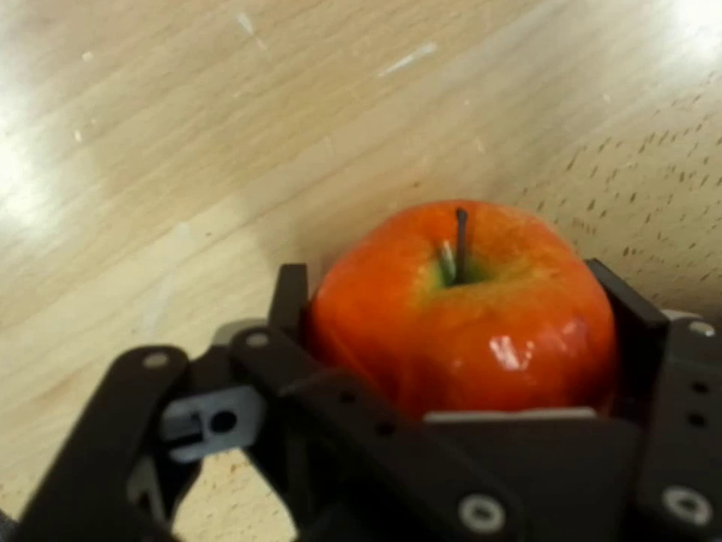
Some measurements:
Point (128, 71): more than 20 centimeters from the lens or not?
no
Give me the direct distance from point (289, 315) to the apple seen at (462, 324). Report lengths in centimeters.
around 4.0 centimeters
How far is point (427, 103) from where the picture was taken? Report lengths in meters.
around 0.155 meters
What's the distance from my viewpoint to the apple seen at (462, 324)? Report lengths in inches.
around 4.4 inches
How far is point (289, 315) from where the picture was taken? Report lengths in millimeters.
around 127 millimeters
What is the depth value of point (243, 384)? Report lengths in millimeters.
around 106 millimeters
